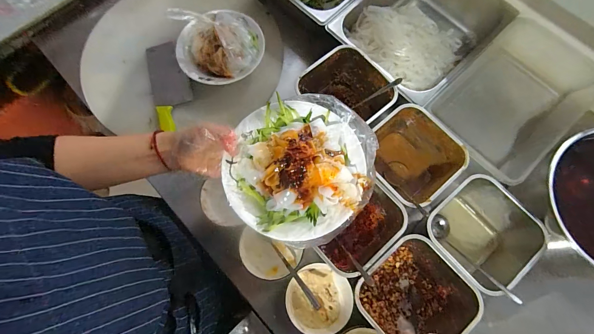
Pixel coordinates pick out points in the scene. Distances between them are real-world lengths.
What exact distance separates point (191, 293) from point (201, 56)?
459mm

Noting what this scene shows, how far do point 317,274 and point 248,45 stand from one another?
482 millimetres

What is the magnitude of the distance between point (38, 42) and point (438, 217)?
101.7 cm

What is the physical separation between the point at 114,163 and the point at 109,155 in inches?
0.50

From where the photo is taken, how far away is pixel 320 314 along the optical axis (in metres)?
0.542

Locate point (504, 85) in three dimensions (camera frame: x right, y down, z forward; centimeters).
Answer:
(50.9, -19.9, 73.8)

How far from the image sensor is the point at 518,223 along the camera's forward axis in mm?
538

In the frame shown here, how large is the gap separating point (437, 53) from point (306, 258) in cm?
53.1

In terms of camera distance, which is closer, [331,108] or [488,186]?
[331,108]

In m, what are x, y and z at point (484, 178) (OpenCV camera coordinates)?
(0.326, 0.021, 0.521)

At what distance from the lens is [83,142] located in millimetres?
392

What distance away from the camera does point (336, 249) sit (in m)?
0.567

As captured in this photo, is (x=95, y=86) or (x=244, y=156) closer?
(x=244, y=156)

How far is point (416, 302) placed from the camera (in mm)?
555

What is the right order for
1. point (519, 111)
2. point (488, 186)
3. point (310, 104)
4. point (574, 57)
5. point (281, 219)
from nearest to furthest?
point (281, 219), point (310, 104), point (488, 186), point (574, 57), point (519, 111)

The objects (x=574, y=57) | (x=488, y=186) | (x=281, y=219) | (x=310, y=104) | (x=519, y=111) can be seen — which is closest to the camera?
(x=281, y=219)

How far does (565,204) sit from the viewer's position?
576 millimetres

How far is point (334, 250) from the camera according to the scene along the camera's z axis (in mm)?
567

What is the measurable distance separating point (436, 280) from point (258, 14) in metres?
0.703

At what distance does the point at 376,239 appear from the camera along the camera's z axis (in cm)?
56.9

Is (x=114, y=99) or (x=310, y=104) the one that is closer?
(x=310, y=104)

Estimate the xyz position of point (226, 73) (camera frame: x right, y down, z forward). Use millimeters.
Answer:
(-148, -197, 634)

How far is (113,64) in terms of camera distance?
699mm
